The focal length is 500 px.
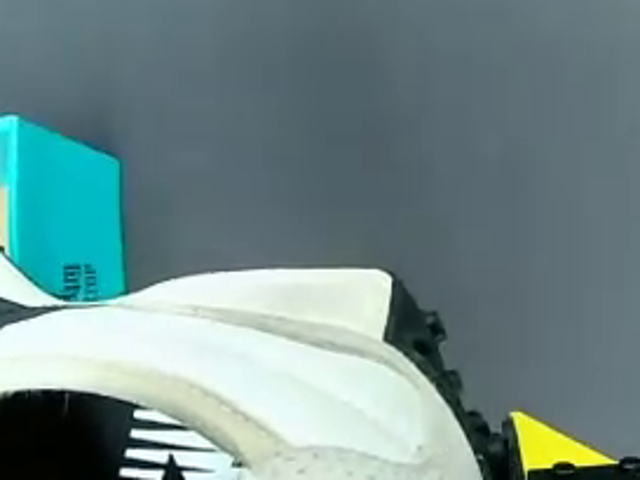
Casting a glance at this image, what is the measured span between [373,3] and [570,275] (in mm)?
271

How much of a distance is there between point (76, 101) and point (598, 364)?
49.5cm

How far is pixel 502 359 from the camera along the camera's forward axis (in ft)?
1.159

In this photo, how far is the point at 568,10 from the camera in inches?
13.90

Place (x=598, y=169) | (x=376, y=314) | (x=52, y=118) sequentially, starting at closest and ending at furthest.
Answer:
1. (x=376, y=314)
2. (x=598, y=169)
3. (x=52, y=118)

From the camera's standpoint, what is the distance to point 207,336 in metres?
0.086

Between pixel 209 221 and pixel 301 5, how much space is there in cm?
18.3

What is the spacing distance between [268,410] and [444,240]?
0.304 m

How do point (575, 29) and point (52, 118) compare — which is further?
point (52, 118)

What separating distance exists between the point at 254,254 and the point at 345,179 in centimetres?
8.8

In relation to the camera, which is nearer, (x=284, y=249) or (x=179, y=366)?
(x=179, y=366)

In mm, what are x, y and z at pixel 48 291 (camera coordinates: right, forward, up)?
(-170, 269, -31)

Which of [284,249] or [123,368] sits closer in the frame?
[123,368]

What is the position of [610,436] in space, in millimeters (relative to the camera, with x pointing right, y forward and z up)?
(235, 344, -173)

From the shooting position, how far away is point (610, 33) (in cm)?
34.9

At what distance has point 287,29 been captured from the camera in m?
0.372

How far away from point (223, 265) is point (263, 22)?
0.192 metres

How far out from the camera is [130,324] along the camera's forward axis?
3.41 inches

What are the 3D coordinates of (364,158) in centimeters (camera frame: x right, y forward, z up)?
(3.2, 36.5, 6.1)

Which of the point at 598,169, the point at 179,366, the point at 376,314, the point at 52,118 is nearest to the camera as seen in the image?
the point at 179,366

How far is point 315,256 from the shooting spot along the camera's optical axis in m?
0.367

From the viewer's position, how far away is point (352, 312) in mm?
114

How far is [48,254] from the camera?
0.276 metres
